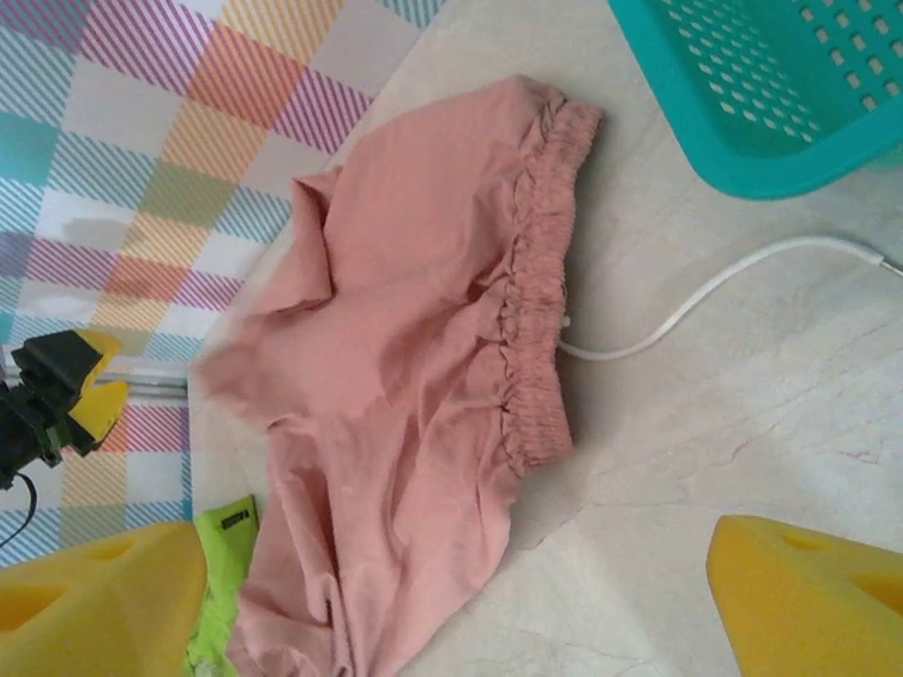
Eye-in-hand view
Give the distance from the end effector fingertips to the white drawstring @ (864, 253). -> 24.6 cm
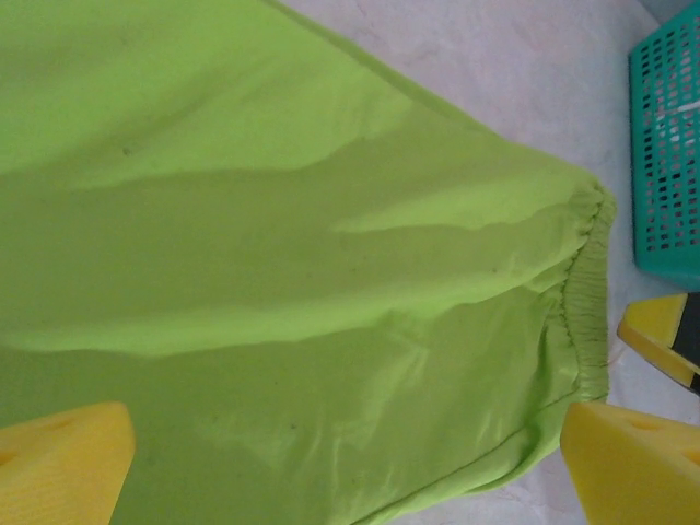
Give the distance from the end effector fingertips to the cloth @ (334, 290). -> 11.2 cm
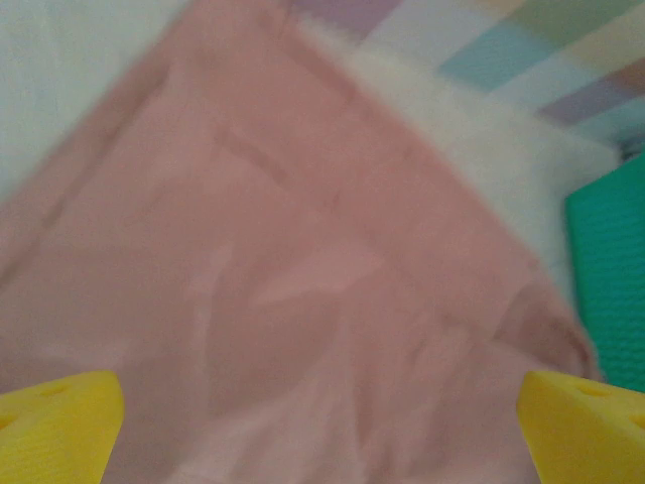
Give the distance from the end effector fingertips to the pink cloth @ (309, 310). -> 18.7 cm
